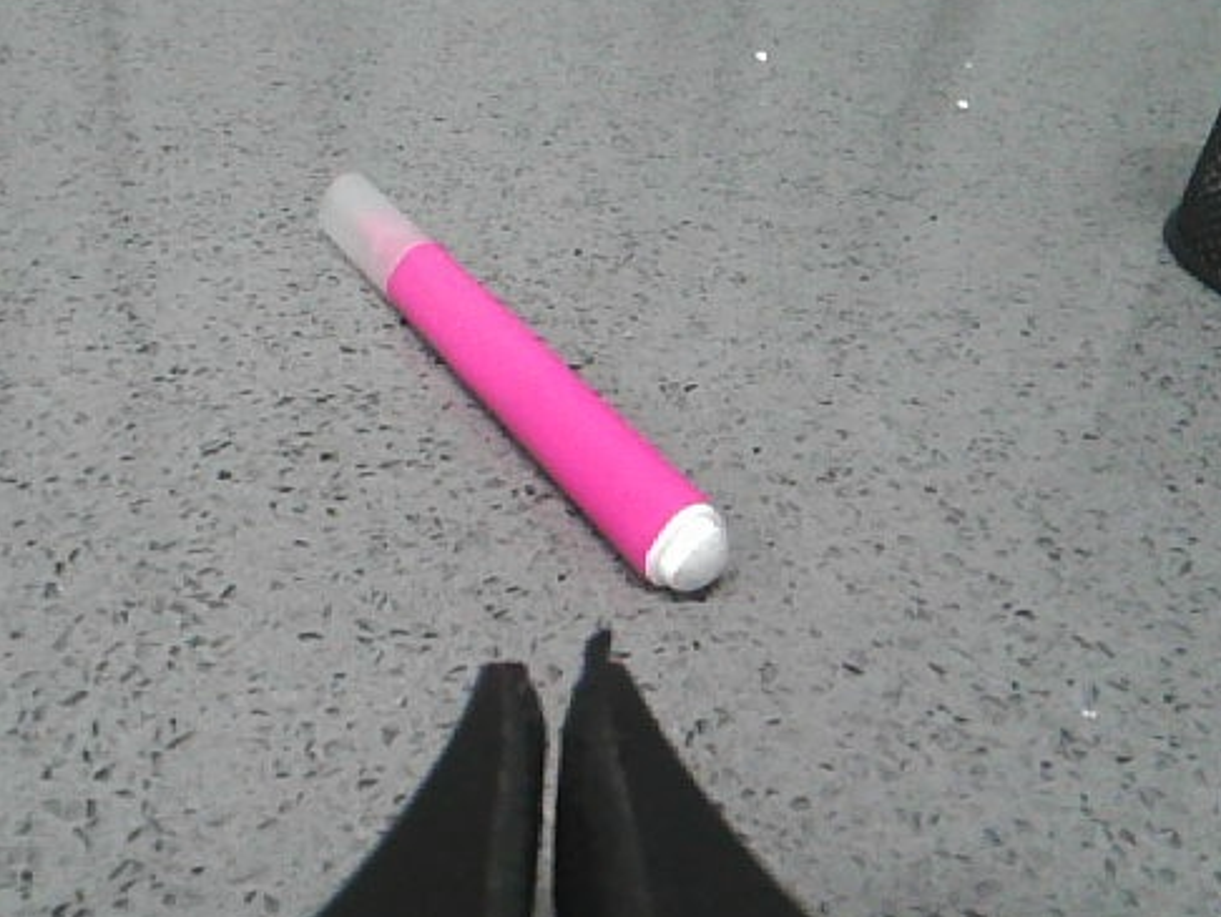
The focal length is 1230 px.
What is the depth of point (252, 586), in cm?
19.2
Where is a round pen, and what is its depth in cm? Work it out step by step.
Location: (521, 383)
Opposite edges: (491, 414), (553, 352)
Apparent size = √((553 − 491)² + (414 − 352)²) = 88 px
True size ≈ 1.6 cm
Depth = focal length × true size / apparent size = 1230 × 1.6 / 88 = 22.4 cm
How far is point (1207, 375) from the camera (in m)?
0.27
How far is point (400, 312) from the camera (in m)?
0.26
